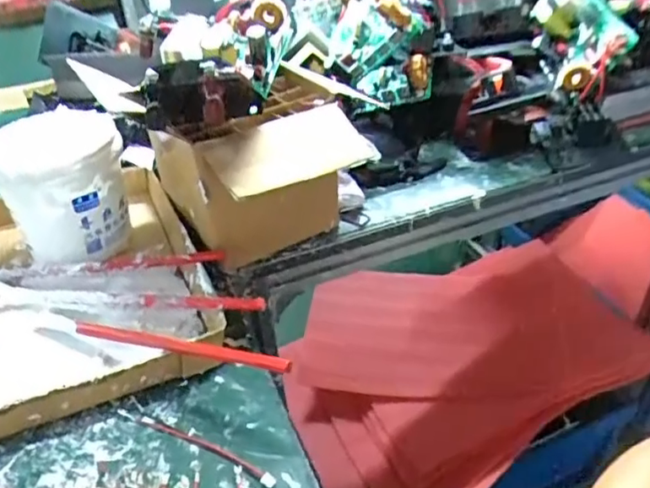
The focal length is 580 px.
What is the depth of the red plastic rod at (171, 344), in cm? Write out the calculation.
Endpoints: (75, 325), (291, 368)
Physical span ≈ 17.0 cm
Span in pixels = √((291 − 75)² + (368 − 325)²) = 220 px
Depth = focal length × physical span / span in pixels = 580 × 17.0 / 220 = 44.8 cm
